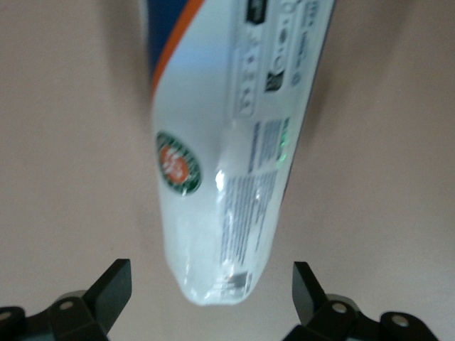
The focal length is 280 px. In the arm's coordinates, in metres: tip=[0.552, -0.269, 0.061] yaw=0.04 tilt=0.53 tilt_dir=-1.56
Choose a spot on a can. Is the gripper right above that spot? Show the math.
Can: pixel (221, 177)
Spot straight below the gripper: (212, 277)
Error right in the picture ≈ 0.009 m
Error up in the picture ≈ 0.078 m
Picture right, in the arm's axes = (cos(yaw), sin(yaw)) = (cos(0.04), sin(0.04)) = (0.999, 0.040)
Picture up, in the arm's axes = (-sin(yaw), cos(yaw)) = (-0.040, 0.999)
Move = error right * picture right + error up * picture up = 0.009 * (0.999, 0.040) + 0.078 * (-0.040, 0.999) = (0.006, 0.078) m
Goal = tip + move = (0.552, -0.269) + (0.006, 0.078) = (0.558, -0.191) m
Length of the move = sqrt(0.006^2 + 0.078^2) = 0.078 m
Lined up (within 0.02 m)? 0.078 >= 0.02, so no
